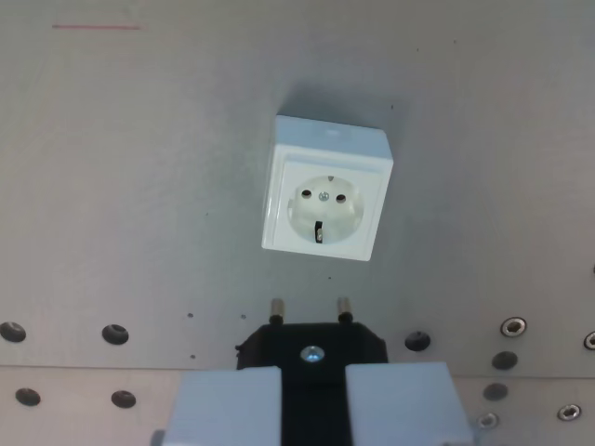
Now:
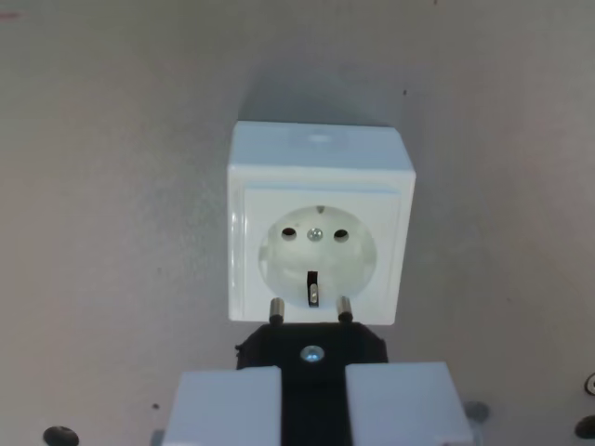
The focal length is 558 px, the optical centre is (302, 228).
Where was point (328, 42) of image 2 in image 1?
[344, 68]
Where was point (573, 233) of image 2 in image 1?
[497, 214]
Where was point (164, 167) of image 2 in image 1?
[222, 141]
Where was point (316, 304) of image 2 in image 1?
[321, 241]
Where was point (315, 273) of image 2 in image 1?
[321, 223]
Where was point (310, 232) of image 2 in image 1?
[320, 194]
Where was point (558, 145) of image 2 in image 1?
[491, 152]
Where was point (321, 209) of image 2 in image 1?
[331, 178]
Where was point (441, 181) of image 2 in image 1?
[410, 169]
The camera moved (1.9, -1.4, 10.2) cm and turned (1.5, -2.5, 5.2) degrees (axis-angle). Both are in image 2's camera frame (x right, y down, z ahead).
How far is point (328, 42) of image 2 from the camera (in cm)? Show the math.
In image 1: (344, 68)
Lens distortion: small
Without the rotation = (344, 68) rotated by (-1.5, 2.5, -5.2) degrees = (354, 79)
Disparity in y = 79 - 42 = 37 px
Pixels from centre = 79 - 228 = -149 px
Depth = (focal length × move down - pixels from centre × move ahead) / disparity = (558 × (-1.4) - (-149) × 10.2) / 37 = (-781.2 - (-1519.8)) / 37 = 738.6 / 37 = 20.0 cm
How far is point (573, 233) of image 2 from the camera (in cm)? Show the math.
In image 1: (497, 214)
Lens distortion: small
Without the rotation = (497, 214) rotated by (-1.5, 2.5, -5.2) degrees = (523, 209)
Disparity in x = 523 - 573 = -50 px
Pixels from centre = 523 - 302 = 221 px
Depth = (focal length × move right - pixels from centre × move ahead) / disparity = (558 × 1.9 - 221 × 10.2) / (-50) = (1060.2 - 2254.2) / (-50) = -1194 / (-50) = 23.9 cm
